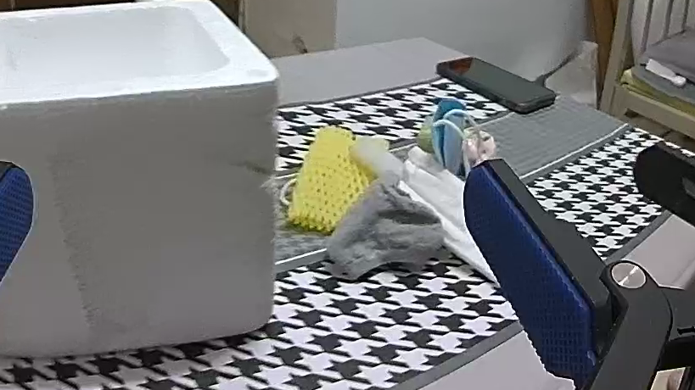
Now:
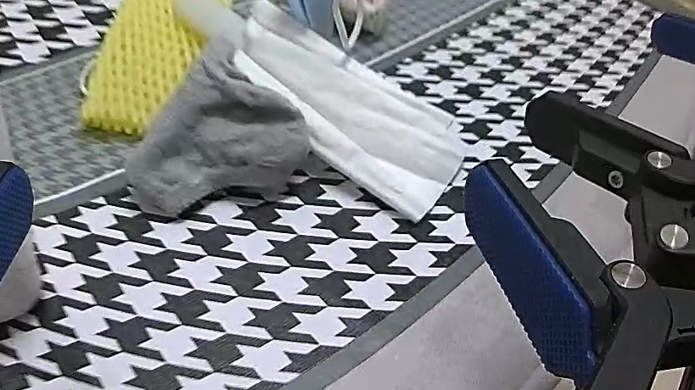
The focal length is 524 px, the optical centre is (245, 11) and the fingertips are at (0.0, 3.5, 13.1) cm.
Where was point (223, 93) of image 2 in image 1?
[393, 204]
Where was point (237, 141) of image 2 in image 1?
[400, 233]
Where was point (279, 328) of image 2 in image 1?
[421, 342]
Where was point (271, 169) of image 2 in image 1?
[420, 252]
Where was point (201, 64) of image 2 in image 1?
[380, 185]
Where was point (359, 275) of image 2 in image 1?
[470, 316]
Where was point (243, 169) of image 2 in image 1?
[403, 250]
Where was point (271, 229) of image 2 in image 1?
[415, 289]
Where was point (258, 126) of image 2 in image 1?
[413, 225]
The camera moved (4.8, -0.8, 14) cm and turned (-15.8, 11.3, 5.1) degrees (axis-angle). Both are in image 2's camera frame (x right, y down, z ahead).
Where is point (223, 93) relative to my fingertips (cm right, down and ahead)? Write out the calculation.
Match in image 1: (393, 204)
Lens distortion: too large to triangulate
Depth by eye ≈ 22.5 cm
Right of the camera = (x - centre x) * depth / focal length = (223 - 245) * 22.5 / 524 = -0.9 cm
Down from the camera = (y - centre y) * depth / focal length = (93 - 11) * 22.5 / 524 = 3.5 cm
Offset = (right, down, depth) - fingertips = (-0.9, 3.5, 22.5) - (0.0, 3.5, 13.1) = (-0.9, 0.0, 9.4) cm
Between the fingers? no
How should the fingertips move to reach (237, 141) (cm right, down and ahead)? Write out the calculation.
Match in image 1: (400, 233)
Lens distortion: too large to triangulate
Depth by eye ≈ 21.7 cm
Right of the camera = (x - centre x) * depth / focal length = (237 - 245) * 21.7 / 524 = -0.3 cm
Down from the camera = (y - centre y) * depth / focal length = (141 - 11) * 21.7 / 524 = 5.4 cm
Offset = (right, down, depth) - fingertips = (-0.3, 5.4, 21.7) - (0.0, 3.5, 13.1) = (-0.3, 1.9, 8.6) cm
Between the fingers? no
